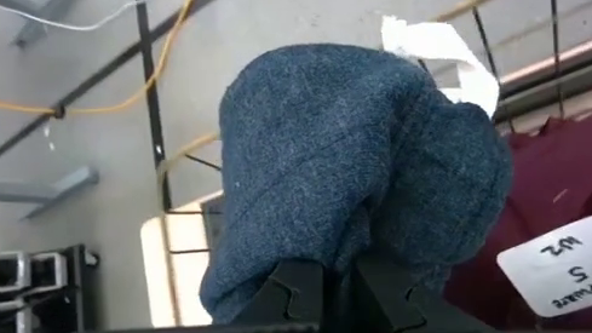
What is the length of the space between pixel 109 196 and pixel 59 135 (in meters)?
0.645

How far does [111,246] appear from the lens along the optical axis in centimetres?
186.4

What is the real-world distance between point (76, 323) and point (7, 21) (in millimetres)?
2349

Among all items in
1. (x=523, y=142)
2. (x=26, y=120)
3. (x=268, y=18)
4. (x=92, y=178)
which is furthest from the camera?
(x=26, y=120)

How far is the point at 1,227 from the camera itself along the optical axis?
2.460 meters

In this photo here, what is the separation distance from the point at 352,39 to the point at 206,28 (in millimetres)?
727

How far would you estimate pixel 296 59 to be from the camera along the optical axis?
0.102m

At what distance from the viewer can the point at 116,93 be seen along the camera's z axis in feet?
6.638

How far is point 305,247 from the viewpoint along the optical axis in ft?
0.281

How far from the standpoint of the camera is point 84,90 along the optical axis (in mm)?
2184

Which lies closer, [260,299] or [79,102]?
[260,299]

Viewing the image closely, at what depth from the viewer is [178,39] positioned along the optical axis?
1823 millimetres

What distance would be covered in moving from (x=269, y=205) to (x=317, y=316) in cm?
3.5

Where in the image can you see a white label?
(437, 55)

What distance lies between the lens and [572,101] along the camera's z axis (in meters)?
0.231

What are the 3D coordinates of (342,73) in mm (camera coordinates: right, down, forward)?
(12, -24, 101)

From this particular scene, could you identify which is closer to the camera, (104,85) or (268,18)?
(268,18)

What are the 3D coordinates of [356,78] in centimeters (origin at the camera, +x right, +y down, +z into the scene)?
(1.5, -2.3, 10.1)

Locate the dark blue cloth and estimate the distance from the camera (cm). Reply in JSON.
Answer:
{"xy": [315, 241], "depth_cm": 8.6}
